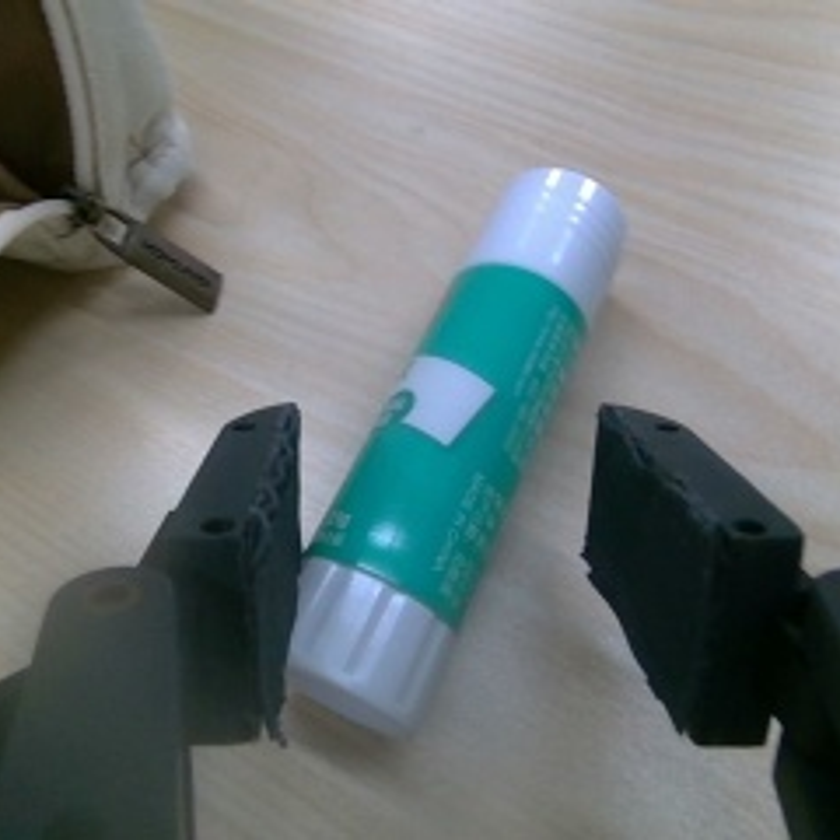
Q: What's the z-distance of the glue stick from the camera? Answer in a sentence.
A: Its depth is about 0.111 m.
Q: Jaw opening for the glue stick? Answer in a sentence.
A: It measures about 0.023 m.
